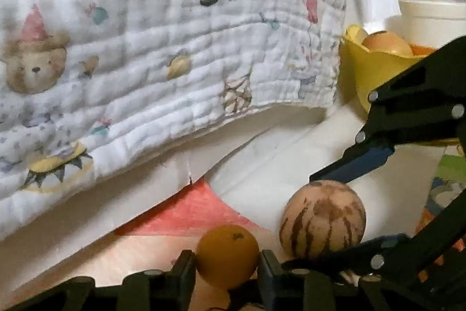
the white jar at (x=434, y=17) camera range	9.5 inches
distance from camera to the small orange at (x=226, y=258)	6.2 inches
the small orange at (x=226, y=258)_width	1.3 inches
